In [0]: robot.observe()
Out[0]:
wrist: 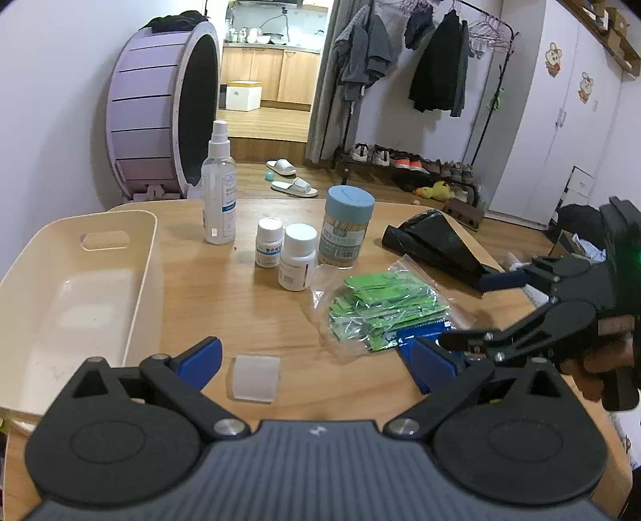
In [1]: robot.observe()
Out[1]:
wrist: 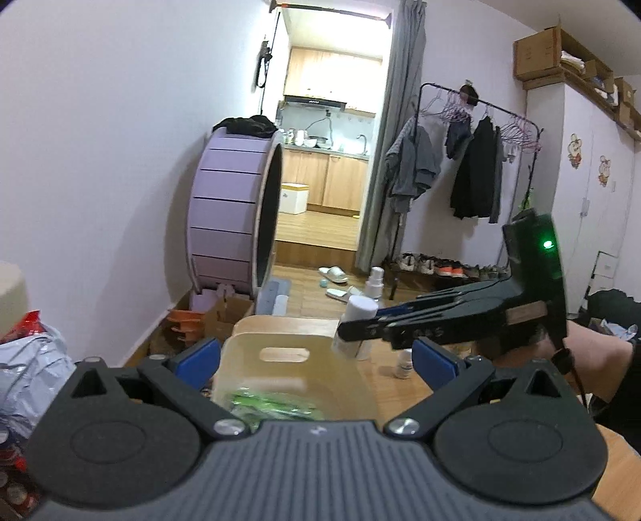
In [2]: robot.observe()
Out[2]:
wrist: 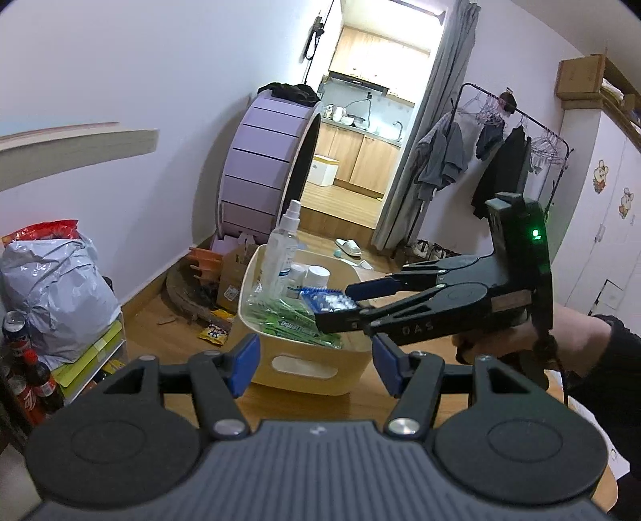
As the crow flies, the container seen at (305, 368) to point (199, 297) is 97.2 cm.
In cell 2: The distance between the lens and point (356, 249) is 216.1 cm.
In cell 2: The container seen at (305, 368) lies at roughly 26.7 cm from the camera.
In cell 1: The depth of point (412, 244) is 218.9 cm.
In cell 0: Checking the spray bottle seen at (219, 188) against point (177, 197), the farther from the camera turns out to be point (177, 197).
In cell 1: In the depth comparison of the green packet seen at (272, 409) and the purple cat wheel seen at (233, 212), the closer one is the green packet.
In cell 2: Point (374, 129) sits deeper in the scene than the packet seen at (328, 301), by 354.7 cm.
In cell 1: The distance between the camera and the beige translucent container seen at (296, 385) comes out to 34.9 cm.
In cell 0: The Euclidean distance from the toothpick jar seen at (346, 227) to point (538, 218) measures 250.7 cm.
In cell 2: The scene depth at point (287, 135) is 111.9 cm.
